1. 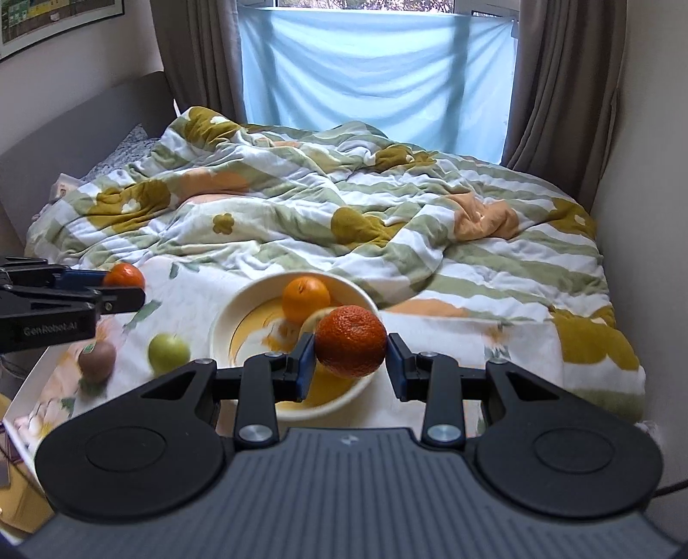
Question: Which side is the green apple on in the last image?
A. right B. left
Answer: B

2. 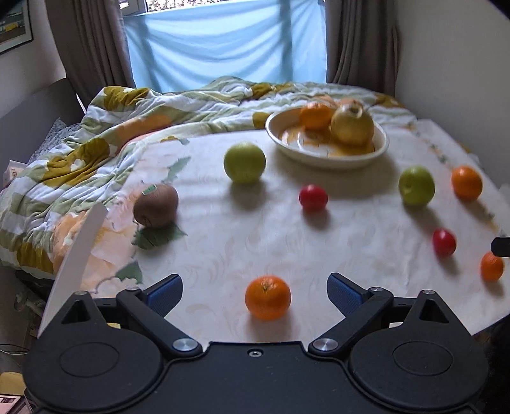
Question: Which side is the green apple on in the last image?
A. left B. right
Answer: B

